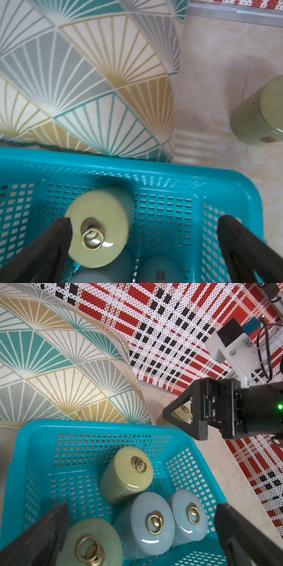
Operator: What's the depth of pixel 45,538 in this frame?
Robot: It's about 7.9 centimetres away.
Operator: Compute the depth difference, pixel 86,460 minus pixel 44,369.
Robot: Roughly 7.8 centimetres farther from the camera.
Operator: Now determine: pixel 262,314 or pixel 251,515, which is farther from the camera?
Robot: Pixel 262,314 is farther.
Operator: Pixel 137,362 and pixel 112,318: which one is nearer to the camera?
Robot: That's pixel 112,318.
